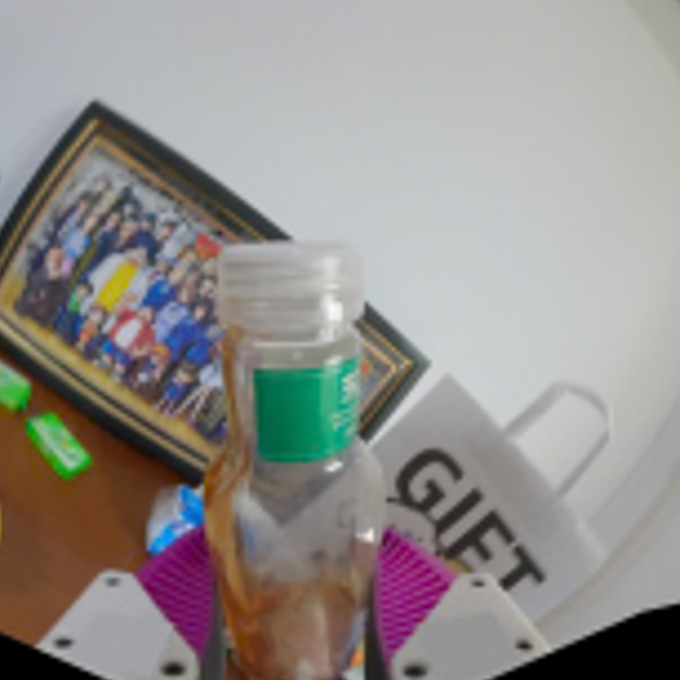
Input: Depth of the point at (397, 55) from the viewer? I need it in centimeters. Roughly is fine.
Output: 48 centimeters
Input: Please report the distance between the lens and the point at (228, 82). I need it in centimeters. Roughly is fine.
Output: 43 centimeters
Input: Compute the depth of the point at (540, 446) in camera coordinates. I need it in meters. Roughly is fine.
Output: 0.78 meters
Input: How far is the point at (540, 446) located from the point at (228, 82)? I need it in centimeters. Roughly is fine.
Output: 92 centimeters
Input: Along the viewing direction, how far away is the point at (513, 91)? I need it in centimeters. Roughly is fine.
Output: 54 centimeters
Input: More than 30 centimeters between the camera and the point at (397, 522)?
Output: Yes
